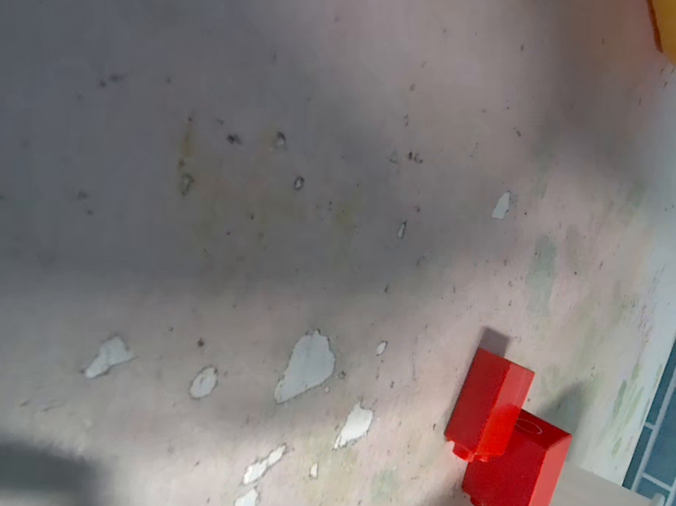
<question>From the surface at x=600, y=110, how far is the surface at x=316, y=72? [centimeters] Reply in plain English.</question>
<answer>16.8 centimetres or so.</answer>
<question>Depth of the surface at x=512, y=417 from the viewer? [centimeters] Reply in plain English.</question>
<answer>20.6 centimetres, roughly.</answer>
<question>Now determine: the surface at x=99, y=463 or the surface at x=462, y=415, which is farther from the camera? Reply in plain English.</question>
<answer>Probably the surface at x=462, y=415.</answer>
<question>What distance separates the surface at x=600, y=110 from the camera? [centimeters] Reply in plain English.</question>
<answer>Close to 22.0 centimetres.</answer>
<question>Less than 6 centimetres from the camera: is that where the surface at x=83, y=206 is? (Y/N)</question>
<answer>N</answer>
